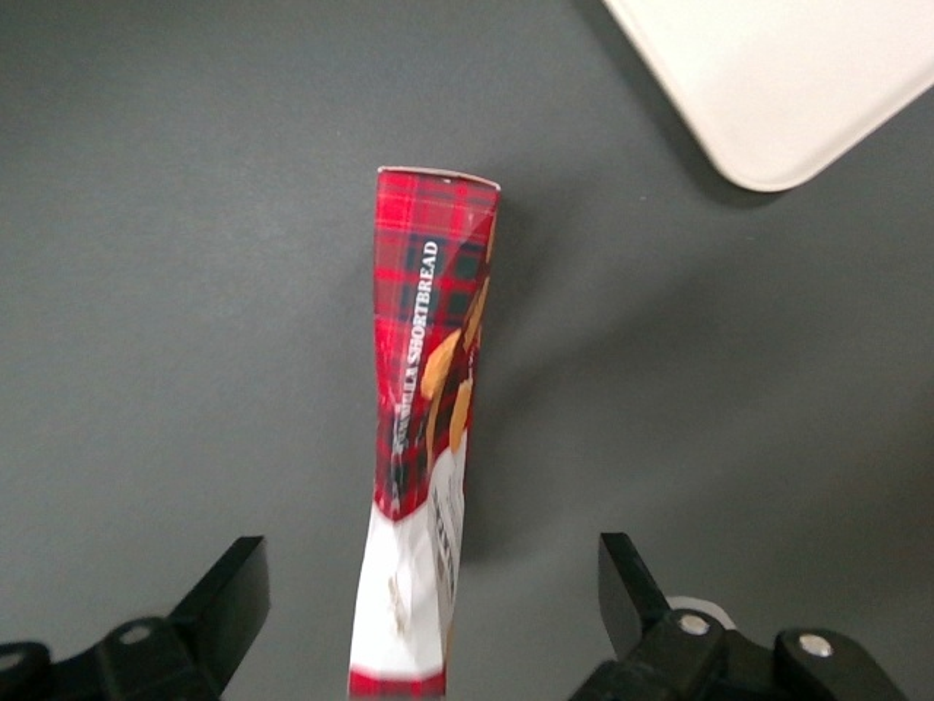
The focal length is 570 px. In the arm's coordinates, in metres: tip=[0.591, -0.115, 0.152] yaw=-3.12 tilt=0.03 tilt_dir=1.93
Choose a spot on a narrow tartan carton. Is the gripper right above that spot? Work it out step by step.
Narrow tartan carton: pixel (431, 367)
Going straight down, the gripper lands at: (437, 465)
Offset right in the image ≈ 0.000 m
Offset up in the image ≈ 0.043 m
Image right, in the arm's axes = (cos(yaw), sin(yaw)) = (cos(-3.12), sin(-3.12)) = (-1.000, -0.022)
Image up, in the arm's axes = (-sin(yaw), cos(yaw)) = (0.022, -1.000)
Move = offset right * image right + offset up * image up = 0.000 * (-1.000, -0.022) + 0.043 * (0.022, -1.000) = (0.001, -0.043) m
Goal = tip + move = (0.591, -0.115) + (0.001, -0.043) = (0.592, -0.158) m
Length of the move = sqrt(0.001^2 + (-0.043)^2) = 0.043 m
Lined up (within 0.02 m)? 0.043 >= 0.02, so no
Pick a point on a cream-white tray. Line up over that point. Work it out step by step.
Cream-white tray: pixel (787, 72)
Going straight down, the gripper lands at: (437, 465)
Offset right in the image ≈ 0.170 m
Offset up in the image ≈ 0.162 m
Image right, in the arm's axes = (cos(yaw), sin(yaw)) = (cos(-3.12), sin(-3.12)) = (-1.000, -0.022)
Image up, in the arm's axes = (-sin(yaw), cos(yaw)) = (0.022, -1.000)
Move = offset right * image right + offset up * image up = 0.170 * (-1.000, -0.022) + 0.162 * (0.022, -1.000) = (-0.166, -0.166) m
Goal = tip + move = (0.591, -0.115) + (-0.166, -0.166) = (0.425, -0.281) m
Length of the move = sqrt((-0.166)^2 + (-0.166)^2) = 0.235 m
Lined up to begin with (within 0.02 m)? 0.235 >= 0.02, so no
